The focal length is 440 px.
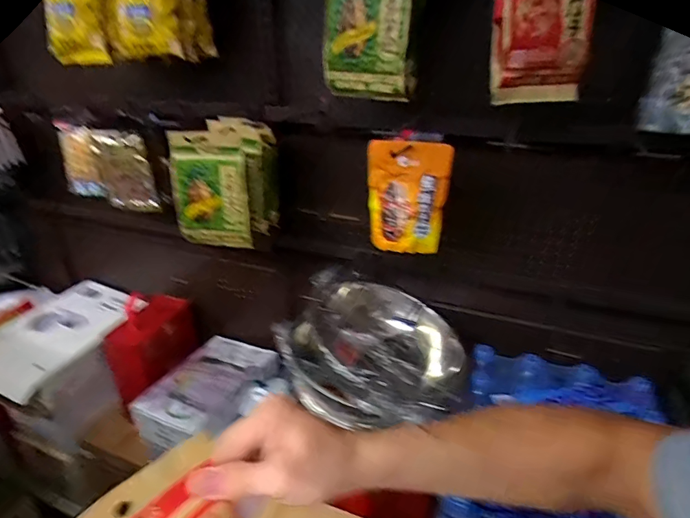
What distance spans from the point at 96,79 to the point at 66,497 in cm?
142.9

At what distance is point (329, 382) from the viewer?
87.2 cm

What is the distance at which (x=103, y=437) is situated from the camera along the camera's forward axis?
4.457 ft

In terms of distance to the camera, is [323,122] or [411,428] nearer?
[411,428]

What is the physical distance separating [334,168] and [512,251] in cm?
48.0

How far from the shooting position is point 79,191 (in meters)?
1.226

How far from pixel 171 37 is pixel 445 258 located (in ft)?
2.345

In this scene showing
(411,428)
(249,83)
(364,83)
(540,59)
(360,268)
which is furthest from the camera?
(360,268)

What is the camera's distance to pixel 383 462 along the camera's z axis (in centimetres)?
32.4

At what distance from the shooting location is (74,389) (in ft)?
4.185

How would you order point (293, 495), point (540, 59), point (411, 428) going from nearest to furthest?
point (293, 495), point (411, 428), point (540, 59)

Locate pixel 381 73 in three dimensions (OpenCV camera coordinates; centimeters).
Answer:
(6.0, -30.2, 71.1)

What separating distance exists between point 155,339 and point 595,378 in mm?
1165

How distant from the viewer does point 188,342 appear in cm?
138.4

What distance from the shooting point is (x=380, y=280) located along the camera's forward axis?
1180 mm

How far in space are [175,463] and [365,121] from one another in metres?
0.828

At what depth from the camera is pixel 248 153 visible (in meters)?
0.898

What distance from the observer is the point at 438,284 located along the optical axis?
110.2 centimetres

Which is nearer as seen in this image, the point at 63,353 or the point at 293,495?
the point at 293,495

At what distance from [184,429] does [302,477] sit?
3.136 ft

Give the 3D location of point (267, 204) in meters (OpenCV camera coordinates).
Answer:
(-0.177, -0.124, 1.003)

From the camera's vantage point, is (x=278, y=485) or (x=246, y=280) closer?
(x=278, y=485)

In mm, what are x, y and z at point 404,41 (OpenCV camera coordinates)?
(88, -319, 643)
